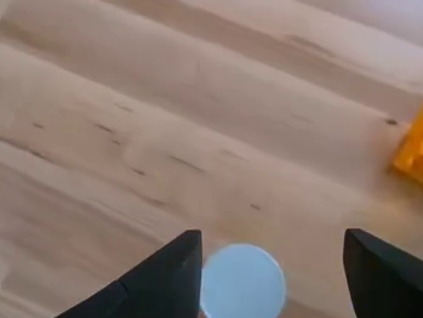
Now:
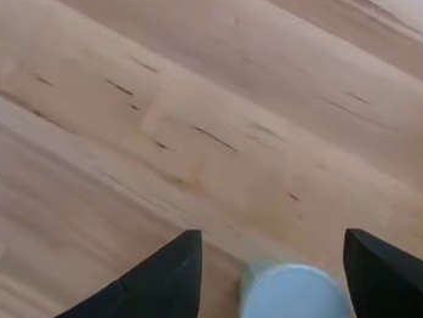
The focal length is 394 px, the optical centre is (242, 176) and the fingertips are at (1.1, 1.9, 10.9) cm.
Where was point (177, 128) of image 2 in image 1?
[154, 157]
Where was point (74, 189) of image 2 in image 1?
[69, 215]
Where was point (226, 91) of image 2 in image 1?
[194, 124]
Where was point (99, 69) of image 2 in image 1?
[86, 114]
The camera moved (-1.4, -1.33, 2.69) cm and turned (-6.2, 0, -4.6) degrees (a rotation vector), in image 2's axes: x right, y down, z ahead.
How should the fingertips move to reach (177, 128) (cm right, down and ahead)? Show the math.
In image 1: (154, 157)
Lens distortion: small
With the camera's turn undone = (154, 157) rotated by (6.2, 0, 4.6) degrees = (156, 107)
Disparity in x = 156 - 177 = -21 px
Pixels from centre = 156 - 242 = -86 px
Depth = (focal length × move right - pixels from centre × move ahead) / disparity = (394 × (-1.4) - (-86) × 2.69) / (-21) = (-551.6 - (-231.34)) / (-21) = -320.26 / (-21) = 15.3 cm
Right of the camera = (x - centre x) × depth / focal length = (177 - 242) × 15.3 / 394 = -2.5 cm
Down from the camera = (y - centre y) × depth / focal length = (128 - 176) × 15.3 / 394 = -1.9 cm
Offset = (right, down, depth) - fingertips = (-2.5, -1.9, 15.3) - (1.1, 1.9, 10.9) = (-3.6, -3.8, 4.4) cm
Is that point where the fingertips would close? no
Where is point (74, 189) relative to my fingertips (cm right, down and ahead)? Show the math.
In image 1: (69, 215)
Lens distortion: small
With the camera's turn undone = (69, 215) rotated by (6.2, 0, 4.6) degrees = (69, 158)
Disparity in y = 158 - 189 = -31 px
Pixels from centre = 158 - 176 = -18 px
Depth = (focal length × move down - pixels from centre × move ahead) / disparity = (394 × (-1.33) - (-18) × 2.69) / (-31) = (-524.02 - (-48.42)) / (-31) = -475.6 / (-31) = 15.3 cm
Right of the camera = (x - centre x) × depth / focal length = (74 - 242) × 15.3 / 394 = -6.5 cm
Down from the camera = (y - centre y) × depth / focal length = (189 - 176) × 15.3 / 394 = 0.5 cm
Offset = (right, down, depth) - fingertips = (-6.5, 0.5, 15.3) - (1.1, 1.9, 10.9) = (-7.6, -1.4, 4.4) cm
Is that point where the fingertips would close? no
